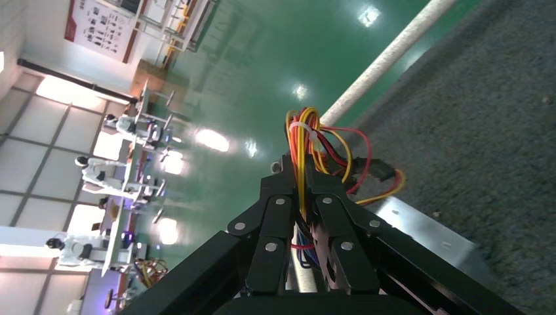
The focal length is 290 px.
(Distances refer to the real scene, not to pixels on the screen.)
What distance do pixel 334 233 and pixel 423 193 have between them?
0.395 metres

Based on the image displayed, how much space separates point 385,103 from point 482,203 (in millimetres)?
245

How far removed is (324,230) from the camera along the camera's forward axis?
0.343 feet

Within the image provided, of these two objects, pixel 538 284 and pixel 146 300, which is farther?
pixel 538 284

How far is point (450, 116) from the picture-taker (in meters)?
0.431

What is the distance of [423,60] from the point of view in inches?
19.32

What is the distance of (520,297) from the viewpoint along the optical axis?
1.040 feet

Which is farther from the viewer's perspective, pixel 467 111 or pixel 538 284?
pixel 467 111

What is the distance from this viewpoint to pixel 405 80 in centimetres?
51.1

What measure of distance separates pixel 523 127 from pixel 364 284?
40.0 cm

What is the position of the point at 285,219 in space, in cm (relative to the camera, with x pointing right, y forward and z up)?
(0.3, 11.0, -2.2)

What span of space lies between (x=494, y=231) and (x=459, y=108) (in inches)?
7.12

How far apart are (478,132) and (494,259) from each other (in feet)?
0.548

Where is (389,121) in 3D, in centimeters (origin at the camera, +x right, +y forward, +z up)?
(20.3, 52.0, 7.3)

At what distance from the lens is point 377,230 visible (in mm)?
104

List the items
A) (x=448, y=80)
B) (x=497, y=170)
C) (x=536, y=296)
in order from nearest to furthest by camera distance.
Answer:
1. (x=536, y=296)
2. (x=497, y=170)
3. (x=448, y=80)

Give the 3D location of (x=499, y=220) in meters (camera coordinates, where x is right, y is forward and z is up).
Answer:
(0.273, 0.348, -0.073)

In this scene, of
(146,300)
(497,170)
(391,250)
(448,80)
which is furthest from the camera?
(448,80)

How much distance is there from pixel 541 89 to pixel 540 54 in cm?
4.9

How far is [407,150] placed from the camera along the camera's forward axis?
478 mm

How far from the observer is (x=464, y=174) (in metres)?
0.396

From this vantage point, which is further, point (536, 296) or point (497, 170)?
point (497, 170)

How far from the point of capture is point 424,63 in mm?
488
